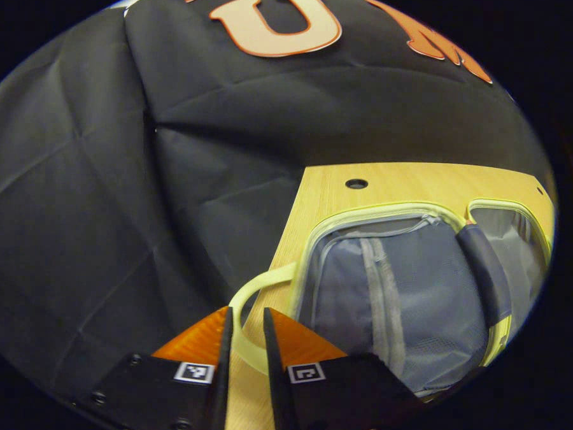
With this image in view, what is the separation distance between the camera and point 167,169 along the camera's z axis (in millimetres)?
556

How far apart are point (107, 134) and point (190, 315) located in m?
0.736

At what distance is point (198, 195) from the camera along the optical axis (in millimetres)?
641

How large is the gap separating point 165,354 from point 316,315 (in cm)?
15.9

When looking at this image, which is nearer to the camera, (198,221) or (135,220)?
(135,220)

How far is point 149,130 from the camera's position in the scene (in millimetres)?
480

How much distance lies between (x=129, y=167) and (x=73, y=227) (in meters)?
0.244

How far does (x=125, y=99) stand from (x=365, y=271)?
0.732m

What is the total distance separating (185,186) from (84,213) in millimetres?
355

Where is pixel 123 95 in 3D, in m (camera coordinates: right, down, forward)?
(-0.445, -0.416, 0.352)

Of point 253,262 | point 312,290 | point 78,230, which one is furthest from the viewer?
point 253,262

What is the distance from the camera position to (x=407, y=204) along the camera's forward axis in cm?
26.2

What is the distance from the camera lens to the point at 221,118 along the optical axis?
0.517 m

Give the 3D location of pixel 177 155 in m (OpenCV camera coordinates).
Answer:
(-0.338, -0.223, 0.556)

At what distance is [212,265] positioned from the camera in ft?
2.498

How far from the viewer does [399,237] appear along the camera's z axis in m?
0.256

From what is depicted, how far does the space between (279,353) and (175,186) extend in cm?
65.3

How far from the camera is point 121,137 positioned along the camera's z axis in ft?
1.256

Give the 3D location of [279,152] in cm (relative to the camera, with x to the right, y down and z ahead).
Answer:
(-1.5, -22.2, 61.4)

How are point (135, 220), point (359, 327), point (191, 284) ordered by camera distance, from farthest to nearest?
point (191, 284)
point (135, 220)
point (359, 327)

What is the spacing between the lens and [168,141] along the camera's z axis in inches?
20.73

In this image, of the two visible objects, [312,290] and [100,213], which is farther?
[100,213]

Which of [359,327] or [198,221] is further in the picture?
[198,221]
